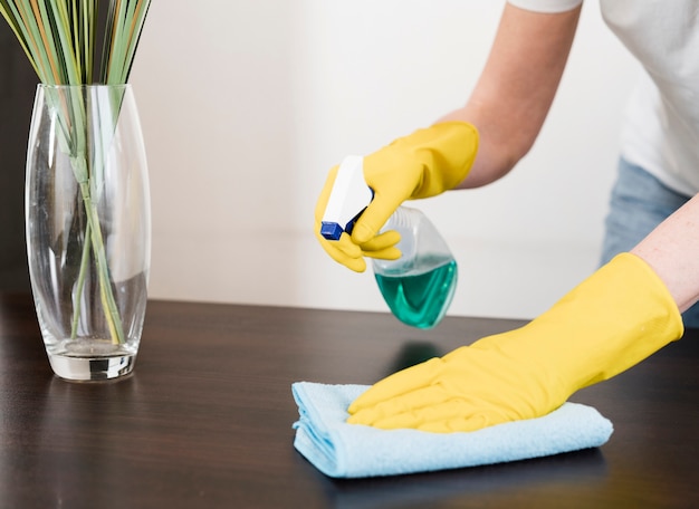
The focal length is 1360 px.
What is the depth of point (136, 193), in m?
1.15
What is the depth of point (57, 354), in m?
1.17
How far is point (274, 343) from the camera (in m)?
1.29
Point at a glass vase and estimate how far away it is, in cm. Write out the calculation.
Location: (87, 228)
Opposite edges: (83, 85), (92, 380)
Span in the image = sqrt((92 - 83)^2 + (380 - 85)^2) = 295 px
Actual span: about 24.6 cm
Depth = focal length * actual span / span in the image = 1360 * 24.6 / 295 = 113.4 cm
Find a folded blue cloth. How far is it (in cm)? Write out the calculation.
Location: (428, 447)
Opposite edges: (296, 435), (606, 440)
Span in the image = sqrt((606 - 296)^2 + (440 - 435)^2) = 310 px
Actual span: about 22.9 cm
Depth = focal length * actual span / span in the image = 1360 * 22.9 / 310 = 100.5 cm
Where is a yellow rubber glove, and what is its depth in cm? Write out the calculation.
Location: (532, 357)
Opposite edges: (347, 421), (672, 300)
Span in the image = sqrt((672 - 347)^2 + (421 - 300)^2) = 347 px
Actual span: about 27.7 cm
Depth = focal length * actual span / span in the image = 1360 * 27.7 / 347 = 108.6 cm
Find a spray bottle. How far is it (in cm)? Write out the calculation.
Location: (417, 246)
Opposite edges: (338, 170), (443, 315)
Span in the image = sqrt((443 - 338)^2 + (315 - 170)^2) = 179 px
Actual span: about 17.6 cm
Depth = focal length * actual span / span in the image = 1360 * 17.6 / 179 = 133.7 cm
